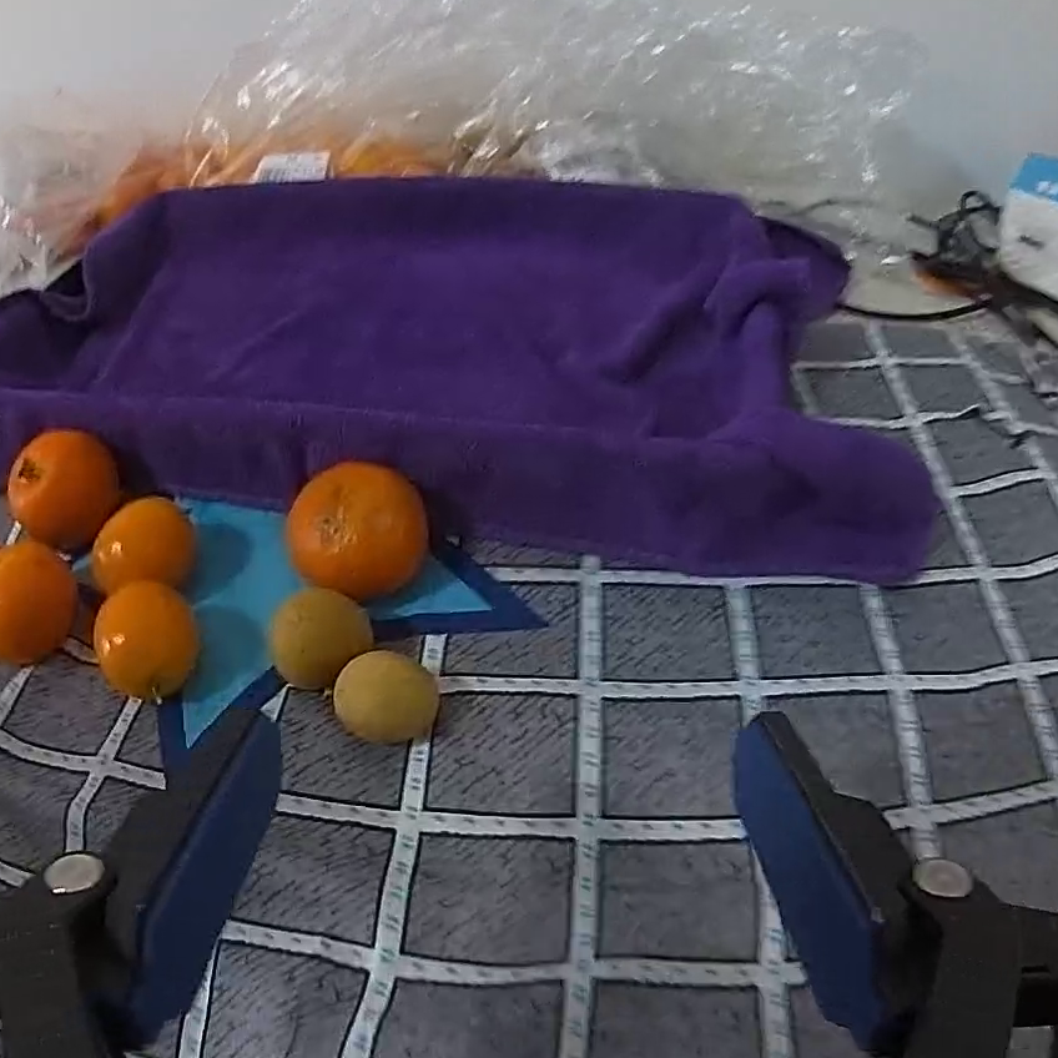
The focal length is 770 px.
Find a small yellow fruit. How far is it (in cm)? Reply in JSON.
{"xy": [320, 631], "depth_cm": 19.2}
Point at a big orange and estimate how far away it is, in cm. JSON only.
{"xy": [354, 530], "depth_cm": 20.6}
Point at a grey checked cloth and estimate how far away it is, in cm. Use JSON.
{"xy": [507, 1026], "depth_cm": 13.4}
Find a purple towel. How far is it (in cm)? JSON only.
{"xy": [569, 361], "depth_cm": 28.7}
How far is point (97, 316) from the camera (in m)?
0.332
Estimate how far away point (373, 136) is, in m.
0.422
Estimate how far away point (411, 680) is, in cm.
18.4
